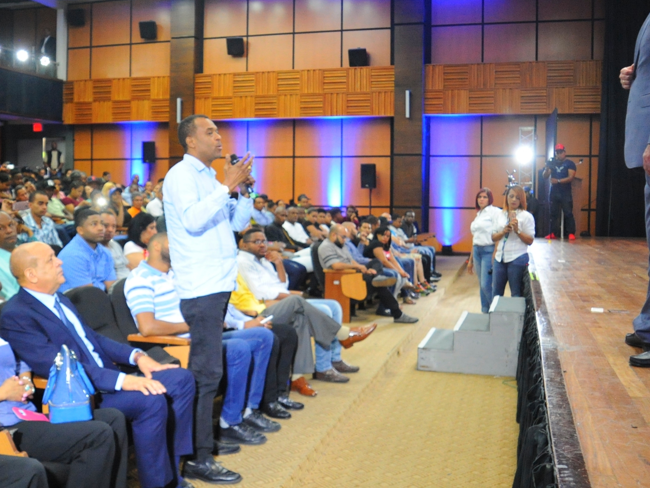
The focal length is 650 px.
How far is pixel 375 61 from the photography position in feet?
39.9

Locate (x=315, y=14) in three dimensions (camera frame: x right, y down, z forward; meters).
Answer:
(-0.18, -4.48, 12.44)

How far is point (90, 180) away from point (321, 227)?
3.63 m

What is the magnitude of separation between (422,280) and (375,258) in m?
1.46

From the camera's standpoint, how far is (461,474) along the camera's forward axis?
2954 millimetres

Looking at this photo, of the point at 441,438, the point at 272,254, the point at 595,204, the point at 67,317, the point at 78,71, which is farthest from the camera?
the point at 78,71

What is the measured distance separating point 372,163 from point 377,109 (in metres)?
1.02

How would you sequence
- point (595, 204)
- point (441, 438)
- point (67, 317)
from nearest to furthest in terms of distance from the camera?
point (67, 317), point (441, 438), point (595, 204)

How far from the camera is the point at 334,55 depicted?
12369mm

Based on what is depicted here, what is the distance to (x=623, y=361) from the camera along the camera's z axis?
1.91m

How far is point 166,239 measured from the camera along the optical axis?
3180 mm

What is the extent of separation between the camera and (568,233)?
9.60 metres

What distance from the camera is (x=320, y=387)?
418cm

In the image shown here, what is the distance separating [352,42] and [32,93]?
258 inches

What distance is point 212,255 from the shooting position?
2533 millimetres

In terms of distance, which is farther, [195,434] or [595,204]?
[595,204]

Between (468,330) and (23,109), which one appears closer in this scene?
(468,330)

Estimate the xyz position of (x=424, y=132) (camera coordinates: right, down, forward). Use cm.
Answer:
(186, -209, 1202)

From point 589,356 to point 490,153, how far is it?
1041 centimetres

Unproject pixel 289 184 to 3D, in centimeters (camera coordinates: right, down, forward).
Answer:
(-70, -119, 1273)

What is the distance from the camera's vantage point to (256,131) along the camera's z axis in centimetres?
1287

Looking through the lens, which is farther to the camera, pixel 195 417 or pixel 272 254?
pixel 272 254

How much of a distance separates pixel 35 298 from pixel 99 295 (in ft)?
2.30
